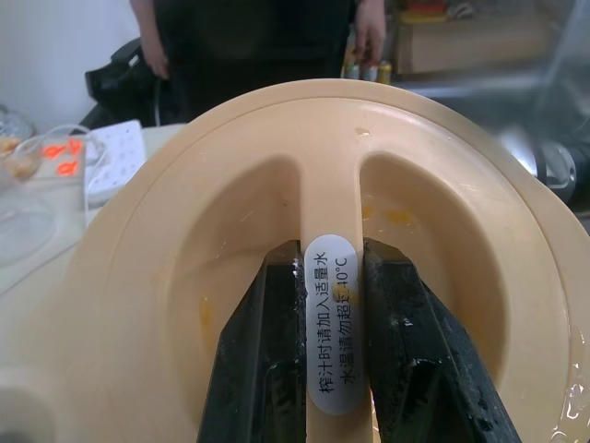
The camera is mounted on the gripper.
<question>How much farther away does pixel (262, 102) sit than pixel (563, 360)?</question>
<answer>3.3 cm.</answer>
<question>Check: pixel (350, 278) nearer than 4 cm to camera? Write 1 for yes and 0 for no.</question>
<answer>0</answer>
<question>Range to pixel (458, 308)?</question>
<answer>10.4 cm.</answer>
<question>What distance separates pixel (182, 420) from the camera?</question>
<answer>8.4 cm.</answer>
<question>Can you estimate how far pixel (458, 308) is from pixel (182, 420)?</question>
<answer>8.0 cm.</answer>
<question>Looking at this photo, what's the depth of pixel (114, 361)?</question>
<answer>8.8 cm.</answer>
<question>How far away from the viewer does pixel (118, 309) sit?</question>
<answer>9.4 cm.</answer>
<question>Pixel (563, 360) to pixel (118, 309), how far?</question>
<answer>11.2 cm.</answer>
